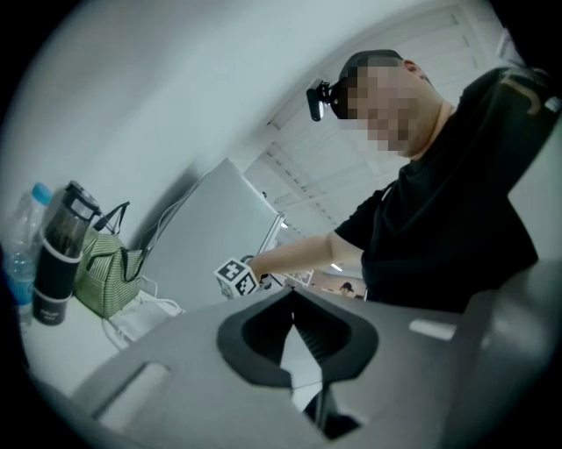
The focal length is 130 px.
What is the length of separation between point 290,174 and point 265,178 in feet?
2.045

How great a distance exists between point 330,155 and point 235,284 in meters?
1.932

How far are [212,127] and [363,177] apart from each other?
1.955 meters

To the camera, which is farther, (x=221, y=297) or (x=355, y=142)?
(x=355, y=142)

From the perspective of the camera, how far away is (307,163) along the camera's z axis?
77.68 inches

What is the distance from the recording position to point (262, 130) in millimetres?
1468

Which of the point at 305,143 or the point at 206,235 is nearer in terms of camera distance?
the point at 206,235

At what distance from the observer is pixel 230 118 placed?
1.720ft

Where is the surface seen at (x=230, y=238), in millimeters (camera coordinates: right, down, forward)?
(-270, 78, 634)

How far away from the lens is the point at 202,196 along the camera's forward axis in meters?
0.529

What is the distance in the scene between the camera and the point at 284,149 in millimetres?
1920

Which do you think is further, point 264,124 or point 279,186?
point 279,186

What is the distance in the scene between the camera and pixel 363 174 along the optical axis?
1690 millimetres

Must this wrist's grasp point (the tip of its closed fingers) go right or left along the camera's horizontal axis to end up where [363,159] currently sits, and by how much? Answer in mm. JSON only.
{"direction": "right", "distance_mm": 1034}

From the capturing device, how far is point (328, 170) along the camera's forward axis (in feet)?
6.280

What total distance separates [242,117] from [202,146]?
326 mm

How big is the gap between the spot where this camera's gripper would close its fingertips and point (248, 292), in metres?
0.233

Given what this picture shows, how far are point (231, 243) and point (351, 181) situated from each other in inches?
76.64

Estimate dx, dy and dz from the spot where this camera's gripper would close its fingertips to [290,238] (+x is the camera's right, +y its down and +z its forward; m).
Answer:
(0.175, 0.489, 4.197)

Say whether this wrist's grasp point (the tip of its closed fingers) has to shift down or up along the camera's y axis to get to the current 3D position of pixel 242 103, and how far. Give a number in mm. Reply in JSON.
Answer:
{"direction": "up", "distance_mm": 613}

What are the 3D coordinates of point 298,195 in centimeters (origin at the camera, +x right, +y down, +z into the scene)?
(25.4, -51.8, 246.5)

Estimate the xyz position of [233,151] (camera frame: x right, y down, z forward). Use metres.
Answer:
(-0.505, -0.702, 1.167)

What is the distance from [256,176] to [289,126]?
141.8cm

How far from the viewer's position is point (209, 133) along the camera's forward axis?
47.4cm

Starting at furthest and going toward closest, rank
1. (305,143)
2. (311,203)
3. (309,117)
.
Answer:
(311,203)
(305,143)
(309,117)

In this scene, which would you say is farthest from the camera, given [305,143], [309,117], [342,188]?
[342,188]

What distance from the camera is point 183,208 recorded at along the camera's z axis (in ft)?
1.547
